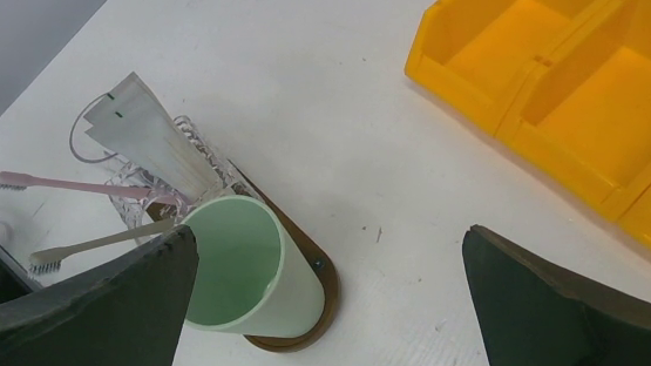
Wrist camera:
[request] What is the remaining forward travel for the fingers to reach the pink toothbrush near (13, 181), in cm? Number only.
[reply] 13.6
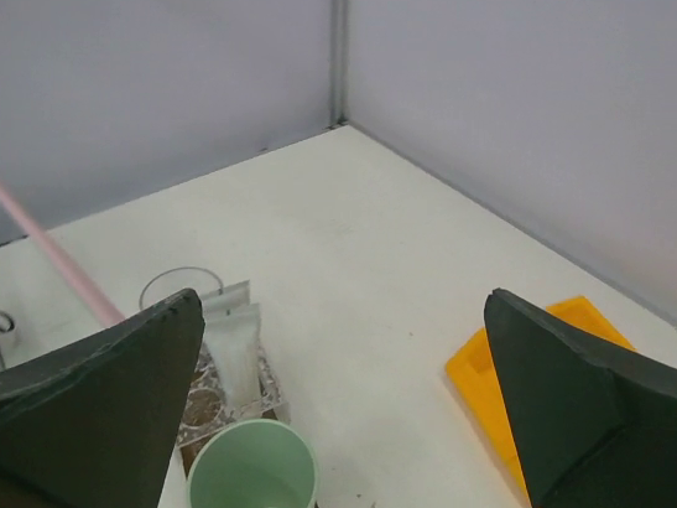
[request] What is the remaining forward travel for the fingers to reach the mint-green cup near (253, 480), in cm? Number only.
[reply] 1.6
